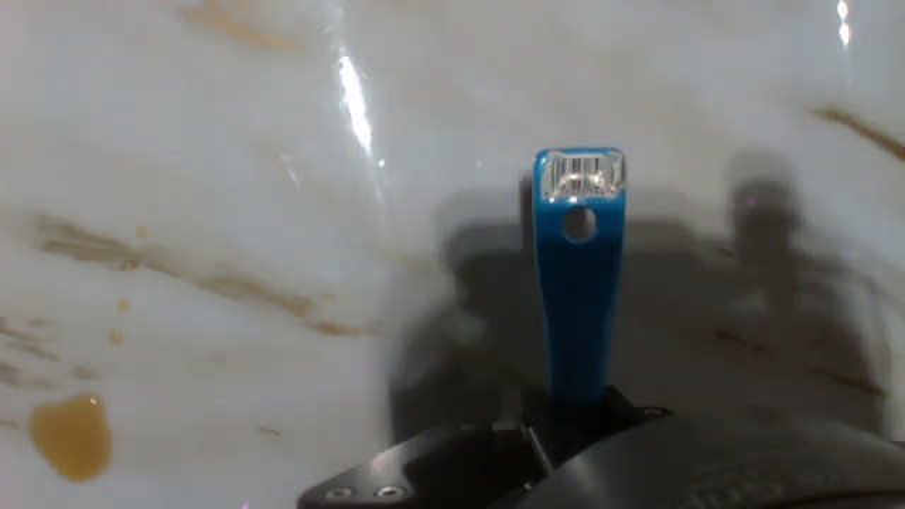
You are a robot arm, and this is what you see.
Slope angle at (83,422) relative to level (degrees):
1
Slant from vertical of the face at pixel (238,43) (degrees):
90
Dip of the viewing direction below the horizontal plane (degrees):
82
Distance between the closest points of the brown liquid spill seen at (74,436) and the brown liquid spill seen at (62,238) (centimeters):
5
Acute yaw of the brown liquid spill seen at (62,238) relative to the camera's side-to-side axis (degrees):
18
